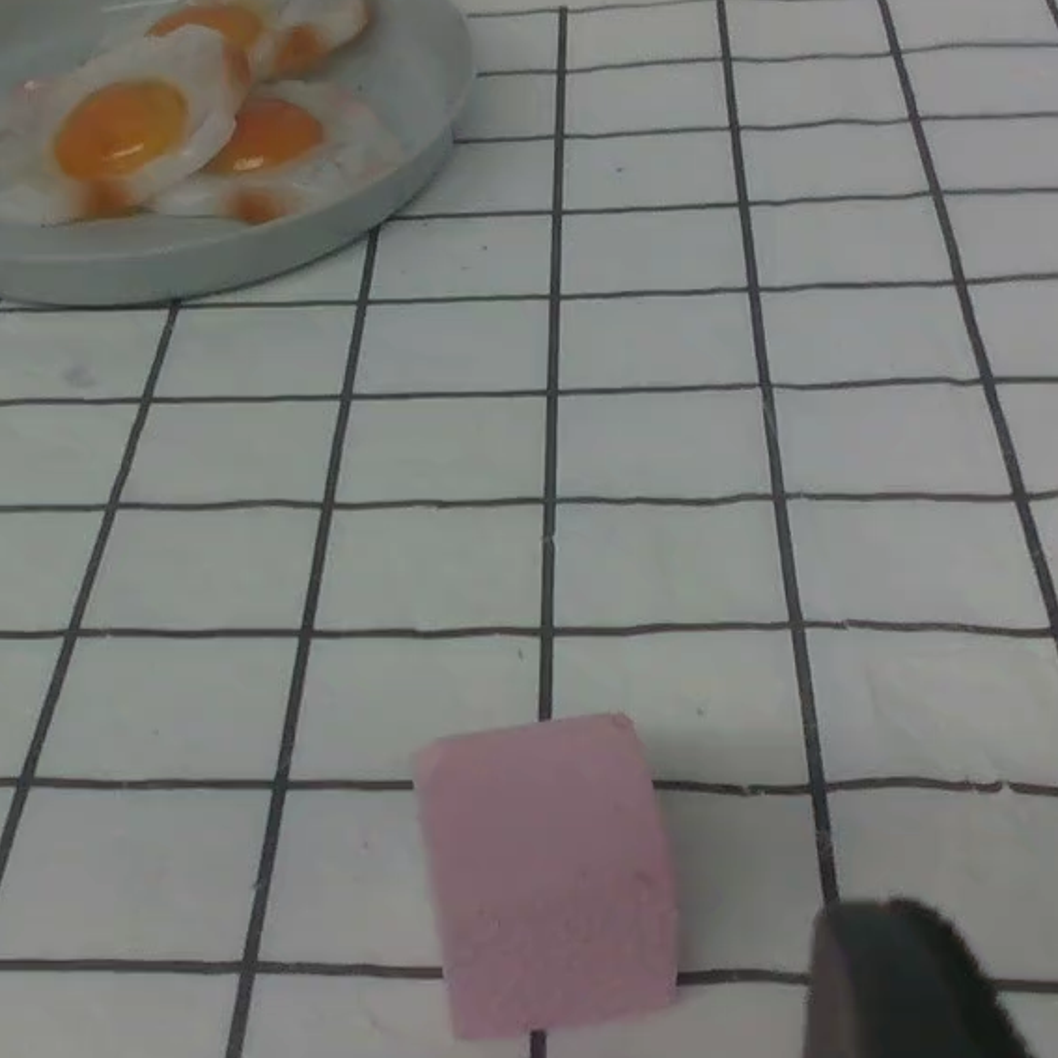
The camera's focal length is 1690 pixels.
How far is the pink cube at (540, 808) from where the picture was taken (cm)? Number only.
25.5
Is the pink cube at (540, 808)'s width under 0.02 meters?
No
